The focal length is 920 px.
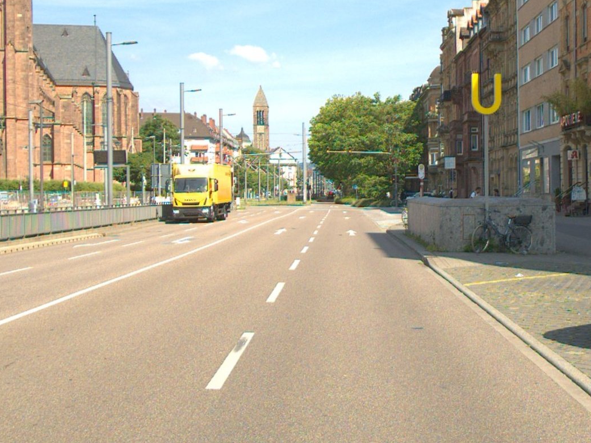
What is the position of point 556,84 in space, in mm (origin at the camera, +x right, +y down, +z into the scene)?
(16401, -8214, 56598)

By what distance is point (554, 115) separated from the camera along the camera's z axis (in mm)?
57503

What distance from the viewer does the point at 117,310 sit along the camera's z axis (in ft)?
39.7

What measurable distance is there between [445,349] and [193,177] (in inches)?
1761

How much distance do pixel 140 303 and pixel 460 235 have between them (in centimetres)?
1279

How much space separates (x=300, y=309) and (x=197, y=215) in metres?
41.1

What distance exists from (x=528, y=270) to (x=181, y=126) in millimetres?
48000

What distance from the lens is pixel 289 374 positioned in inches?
306

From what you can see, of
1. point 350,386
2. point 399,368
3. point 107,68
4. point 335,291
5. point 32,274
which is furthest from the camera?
point 107,68

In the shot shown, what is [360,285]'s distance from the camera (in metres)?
15.4

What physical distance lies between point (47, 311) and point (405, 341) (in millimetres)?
4879

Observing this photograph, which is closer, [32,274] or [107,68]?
[32,274]

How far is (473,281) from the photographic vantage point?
16.0 metres

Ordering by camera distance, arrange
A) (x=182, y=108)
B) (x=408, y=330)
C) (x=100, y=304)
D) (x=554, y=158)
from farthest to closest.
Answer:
(x=182, y=108), (x=554, y=158), (x=100, y=304), (x=408, y=330)

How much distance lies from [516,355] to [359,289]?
20.2 feet

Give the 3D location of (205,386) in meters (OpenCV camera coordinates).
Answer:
(-0.70, 1.24, 7.35)

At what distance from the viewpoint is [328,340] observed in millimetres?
9532

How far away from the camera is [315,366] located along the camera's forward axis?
26.7ft

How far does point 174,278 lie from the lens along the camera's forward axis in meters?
16.6

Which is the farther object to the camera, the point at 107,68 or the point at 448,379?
the point at 107,68

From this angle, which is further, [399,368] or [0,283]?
[0,283]

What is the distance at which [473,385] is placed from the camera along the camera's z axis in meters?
7.29

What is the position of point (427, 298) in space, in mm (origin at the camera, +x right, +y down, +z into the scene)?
(1943, 1083, 13382)
